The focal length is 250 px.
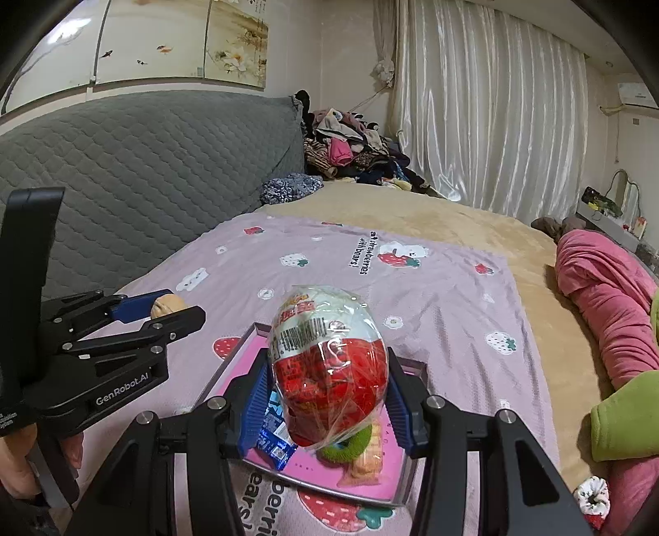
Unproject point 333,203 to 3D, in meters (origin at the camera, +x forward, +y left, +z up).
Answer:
(1.132, -0.029, 0.391)

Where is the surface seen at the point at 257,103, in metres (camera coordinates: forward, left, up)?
(1.098, 0.391, 1.032)

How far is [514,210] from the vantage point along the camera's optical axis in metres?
1.983

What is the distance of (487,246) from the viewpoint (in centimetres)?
82.1

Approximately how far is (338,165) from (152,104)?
1.239 meters

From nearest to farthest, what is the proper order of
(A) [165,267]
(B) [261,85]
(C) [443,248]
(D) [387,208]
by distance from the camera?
(A) [165,267]
(C) [443,248]
(D) [387,208]
(B) [261,85]

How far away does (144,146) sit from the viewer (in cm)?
55.2

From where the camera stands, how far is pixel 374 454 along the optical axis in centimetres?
25.5

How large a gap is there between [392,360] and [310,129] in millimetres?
1930

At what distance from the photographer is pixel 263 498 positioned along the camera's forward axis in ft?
0.740

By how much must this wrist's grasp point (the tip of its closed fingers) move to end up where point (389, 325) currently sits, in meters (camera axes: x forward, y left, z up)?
(0.340, -0.116, -0.035)

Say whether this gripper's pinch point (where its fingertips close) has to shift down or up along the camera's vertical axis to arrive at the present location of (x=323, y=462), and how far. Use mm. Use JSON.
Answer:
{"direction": "down", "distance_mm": 188}

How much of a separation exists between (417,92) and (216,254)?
2.265 m

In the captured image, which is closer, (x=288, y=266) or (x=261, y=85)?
(x=288, y=266)

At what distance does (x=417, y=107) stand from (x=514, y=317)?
7.178 feet

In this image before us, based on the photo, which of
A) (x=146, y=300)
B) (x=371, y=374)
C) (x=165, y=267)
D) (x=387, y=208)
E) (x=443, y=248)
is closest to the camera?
(x=371, y=374)

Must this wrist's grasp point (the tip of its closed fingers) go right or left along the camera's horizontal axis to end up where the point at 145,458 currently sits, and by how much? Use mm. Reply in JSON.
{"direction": "left", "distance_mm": 53}

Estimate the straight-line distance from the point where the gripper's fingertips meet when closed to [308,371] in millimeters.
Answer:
39

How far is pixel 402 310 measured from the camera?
1.640ft

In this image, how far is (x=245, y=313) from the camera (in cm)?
49.3

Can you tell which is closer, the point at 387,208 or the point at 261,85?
the point at 387,208

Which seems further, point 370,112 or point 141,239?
point 370,112

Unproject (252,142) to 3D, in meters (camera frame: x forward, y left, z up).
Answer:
(1.055, 0.367, 0.717)

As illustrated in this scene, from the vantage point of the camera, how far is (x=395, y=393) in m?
0.089

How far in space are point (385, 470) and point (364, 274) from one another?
17.42 inches

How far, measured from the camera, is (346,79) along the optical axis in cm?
190.6

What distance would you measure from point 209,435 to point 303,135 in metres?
1.826
